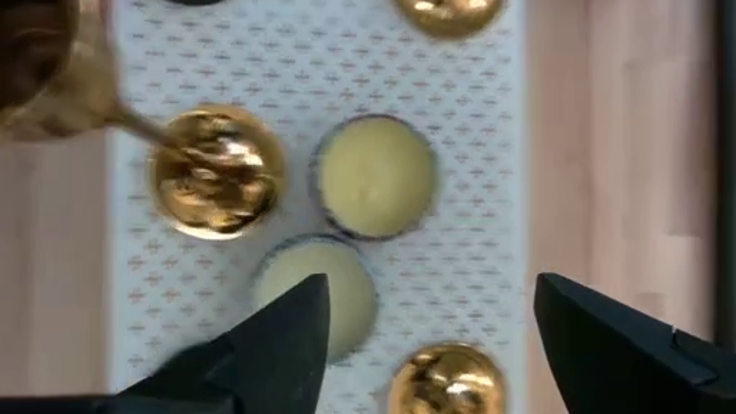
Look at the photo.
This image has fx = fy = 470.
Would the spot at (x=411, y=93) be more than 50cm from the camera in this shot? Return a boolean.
False
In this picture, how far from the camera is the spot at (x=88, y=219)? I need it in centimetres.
36.4cm.
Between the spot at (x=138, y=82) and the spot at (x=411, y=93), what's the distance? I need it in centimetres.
13.8cm.
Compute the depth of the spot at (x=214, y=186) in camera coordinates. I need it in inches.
9.1in.
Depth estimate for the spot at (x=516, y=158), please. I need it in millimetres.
261mm.
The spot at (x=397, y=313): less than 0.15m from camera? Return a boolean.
False
